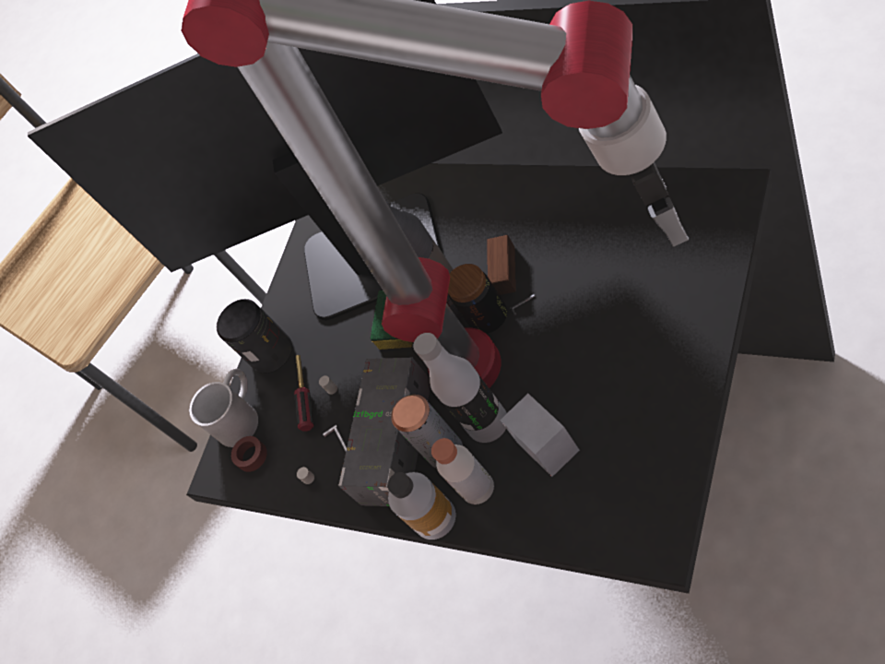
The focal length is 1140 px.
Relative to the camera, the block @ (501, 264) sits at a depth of 1.65 meters.
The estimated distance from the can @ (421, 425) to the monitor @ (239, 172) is 0.44 meters.
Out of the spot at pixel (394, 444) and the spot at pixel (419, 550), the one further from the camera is the spot at pixel (419, 550).
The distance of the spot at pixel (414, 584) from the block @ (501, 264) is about 0.94 meters.
